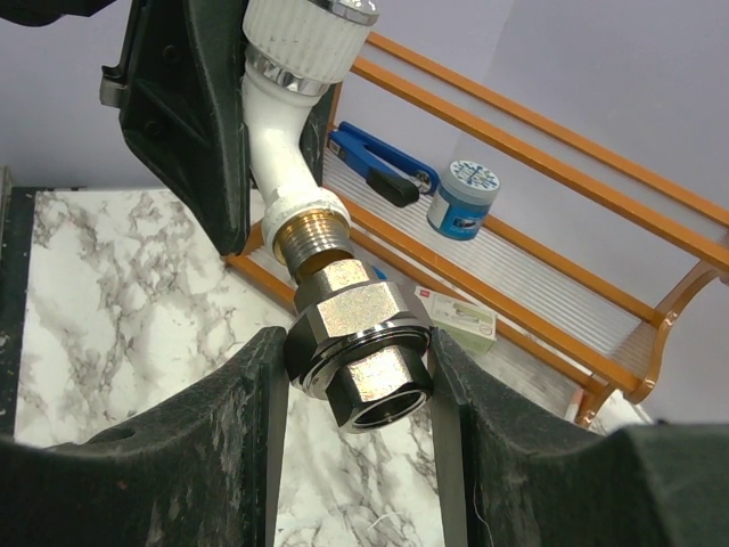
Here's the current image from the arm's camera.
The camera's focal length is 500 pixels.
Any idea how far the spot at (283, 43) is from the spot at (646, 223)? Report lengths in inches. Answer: 15.0
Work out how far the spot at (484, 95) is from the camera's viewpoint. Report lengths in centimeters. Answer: 53.1
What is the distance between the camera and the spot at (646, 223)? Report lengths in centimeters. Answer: 41.9
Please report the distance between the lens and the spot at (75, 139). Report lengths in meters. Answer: 0.693
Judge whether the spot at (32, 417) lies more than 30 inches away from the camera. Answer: No
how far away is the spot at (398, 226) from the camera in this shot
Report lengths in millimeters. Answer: 561
